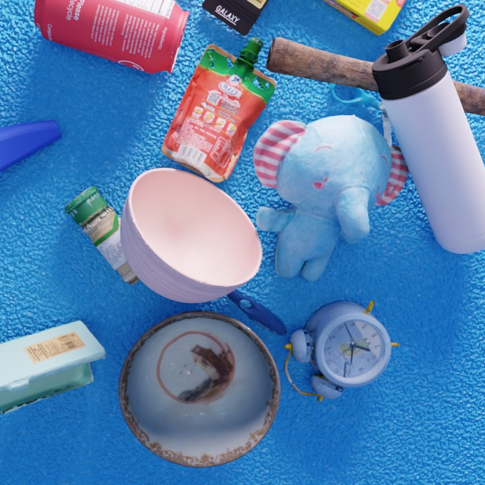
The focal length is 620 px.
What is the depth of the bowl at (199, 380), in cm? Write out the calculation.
Edge pixels: (118, 389), (281, 389)
Actual size ~ 17.1 cm
Size in the image = 281 - 118 = 163 px
Depth = focal length * actual size / size in the image = 620 * 17.1 / 163 = 65.0 cm
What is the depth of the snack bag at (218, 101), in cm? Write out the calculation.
Edge pixels: (256, 38), (188, 168)
Actual size ~ 15.5 cm
Size in the image = sqrt((256 - 188)**2 + (168 - 38)**2) = 147 px
Depth = focal length * actual size / size in the image = 620 * 15.5 / 147 = 65.4 cm
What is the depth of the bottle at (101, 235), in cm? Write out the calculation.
Edge pixels: (72, 200), (138, 280)
Actual size ~ 11.1 cm
Size in the image = sqrt((138 - 72)**2 + (280 - 200)**2) = 104 px
Depth = focal length * actual size / size in the image = 620 * 11.1 / 104 = 66.2 cm
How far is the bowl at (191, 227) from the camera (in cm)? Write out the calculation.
Edge pixels: (121, 241), (260, 241)
Actual size ~ 14.1 cm
Size in the image = 260 - 121 = 139 px
Depth = focal length * actual size / size in the image = 620 * 14.1 / 139 = 62.9 cm
